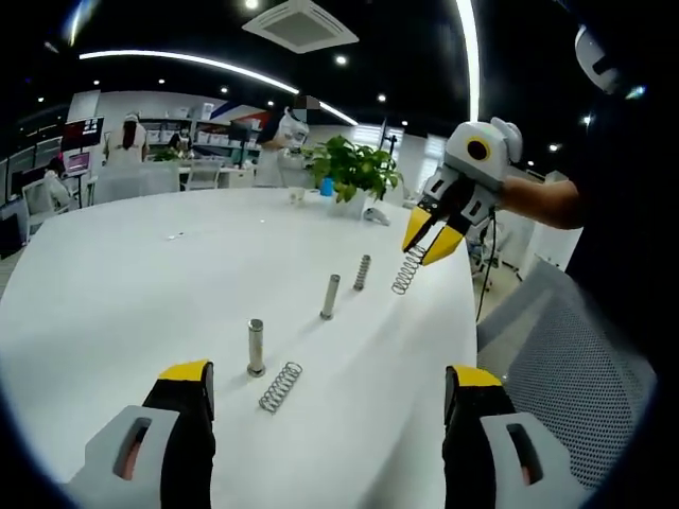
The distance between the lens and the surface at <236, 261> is 0.362m.
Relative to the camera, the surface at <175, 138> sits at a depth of 2.410m.
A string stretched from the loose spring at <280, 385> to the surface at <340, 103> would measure 5.349m.
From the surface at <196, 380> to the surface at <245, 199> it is 0.899m.
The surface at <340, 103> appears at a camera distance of 4.064m.
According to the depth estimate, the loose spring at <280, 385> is 0.169m from the camera.
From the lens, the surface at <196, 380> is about 0.076m away.
